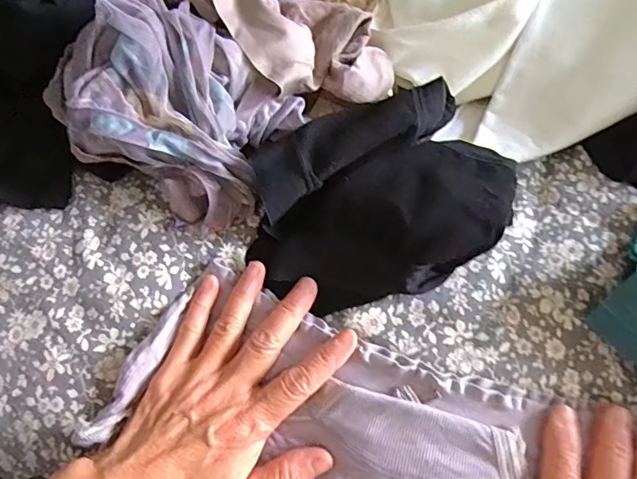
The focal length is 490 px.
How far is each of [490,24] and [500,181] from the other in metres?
0.12

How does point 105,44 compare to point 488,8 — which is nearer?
point 105,44

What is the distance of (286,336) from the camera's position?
1.000 ft

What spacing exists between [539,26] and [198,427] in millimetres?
350

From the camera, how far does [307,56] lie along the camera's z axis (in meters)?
0.32

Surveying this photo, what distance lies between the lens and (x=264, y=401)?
287 millimetres

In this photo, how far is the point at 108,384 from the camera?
306 mm

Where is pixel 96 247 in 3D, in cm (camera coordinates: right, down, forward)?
(-15.0, 0.5, 32.9)

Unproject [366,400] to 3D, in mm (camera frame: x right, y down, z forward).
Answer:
(28, 93, 280)

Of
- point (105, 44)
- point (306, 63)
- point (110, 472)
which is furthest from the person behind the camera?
point (306, 63)

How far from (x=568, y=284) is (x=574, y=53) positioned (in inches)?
6.47

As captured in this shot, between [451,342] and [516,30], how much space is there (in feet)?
0.74

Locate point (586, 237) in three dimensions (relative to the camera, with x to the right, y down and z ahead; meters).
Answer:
(0.181, -0.001, 0.330)

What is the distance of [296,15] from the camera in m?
0.35

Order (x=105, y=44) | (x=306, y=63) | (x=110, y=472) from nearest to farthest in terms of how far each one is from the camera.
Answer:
(x=110, y=472) → (x=105, y=44) → (x=306, y=63)

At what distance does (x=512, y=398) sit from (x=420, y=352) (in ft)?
0.19

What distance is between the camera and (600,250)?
1.060 ft

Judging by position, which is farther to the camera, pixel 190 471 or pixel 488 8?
pixel 488 8

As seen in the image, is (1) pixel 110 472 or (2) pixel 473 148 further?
(2) pixel 473 148

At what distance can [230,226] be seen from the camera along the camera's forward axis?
33.4cm

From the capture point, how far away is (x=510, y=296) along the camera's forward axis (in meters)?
0.31

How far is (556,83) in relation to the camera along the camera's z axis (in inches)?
13.83

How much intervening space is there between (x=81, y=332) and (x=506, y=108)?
1.110ft
